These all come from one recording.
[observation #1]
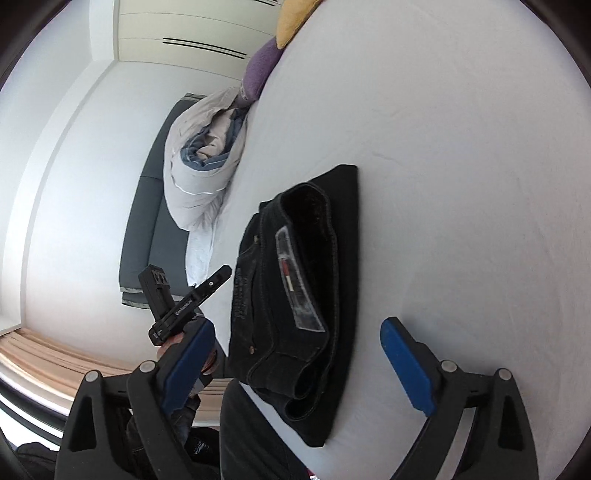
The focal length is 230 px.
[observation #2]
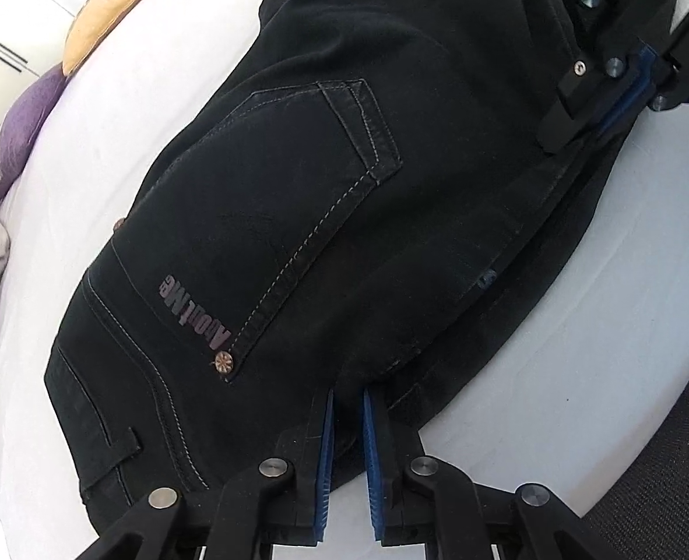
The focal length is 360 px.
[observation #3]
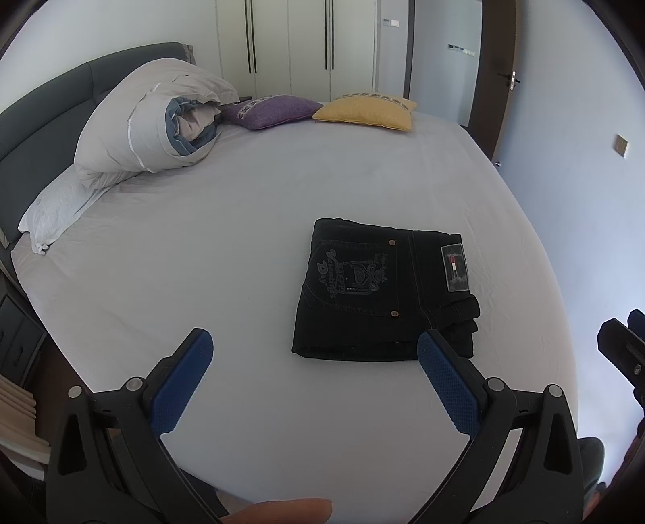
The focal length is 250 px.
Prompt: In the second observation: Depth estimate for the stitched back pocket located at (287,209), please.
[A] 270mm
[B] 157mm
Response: B

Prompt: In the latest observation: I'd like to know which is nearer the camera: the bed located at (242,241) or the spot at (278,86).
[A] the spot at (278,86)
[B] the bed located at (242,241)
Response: B

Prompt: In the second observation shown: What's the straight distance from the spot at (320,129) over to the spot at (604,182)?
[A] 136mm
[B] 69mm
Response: A

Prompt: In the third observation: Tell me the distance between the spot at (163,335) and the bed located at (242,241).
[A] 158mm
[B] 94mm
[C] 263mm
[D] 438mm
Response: C

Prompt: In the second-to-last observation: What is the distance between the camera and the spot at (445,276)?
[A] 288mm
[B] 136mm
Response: B

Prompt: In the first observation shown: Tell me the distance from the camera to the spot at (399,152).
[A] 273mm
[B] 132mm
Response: B

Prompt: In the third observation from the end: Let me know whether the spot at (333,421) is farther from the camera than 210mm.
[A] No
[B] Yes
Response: A

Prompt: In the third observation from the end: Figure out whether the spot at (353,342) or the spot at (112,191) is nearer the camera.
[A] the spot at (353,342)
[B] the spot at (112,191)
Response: A

